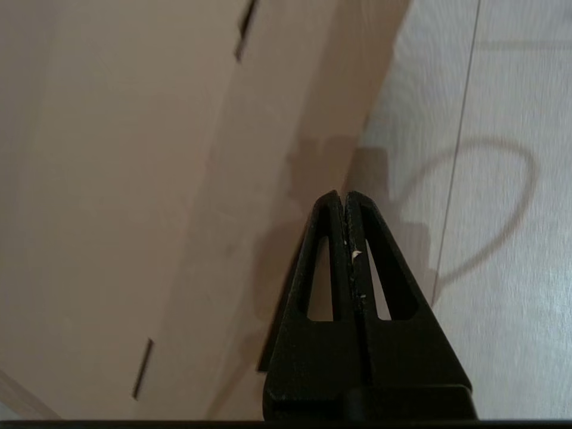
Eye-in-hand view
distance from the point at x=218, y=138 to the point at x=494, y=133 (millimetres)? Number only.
222

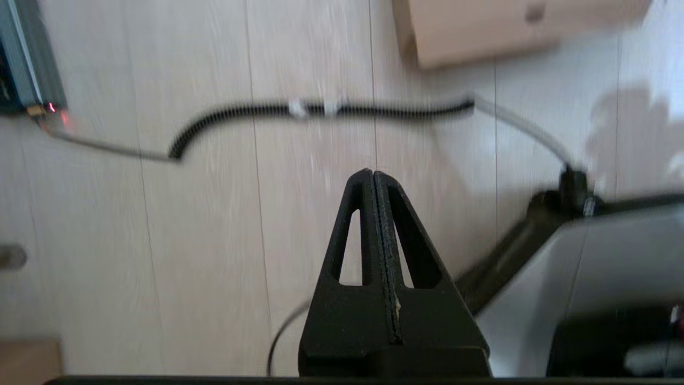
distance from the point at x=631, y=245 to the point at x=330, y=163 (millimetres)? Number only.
436

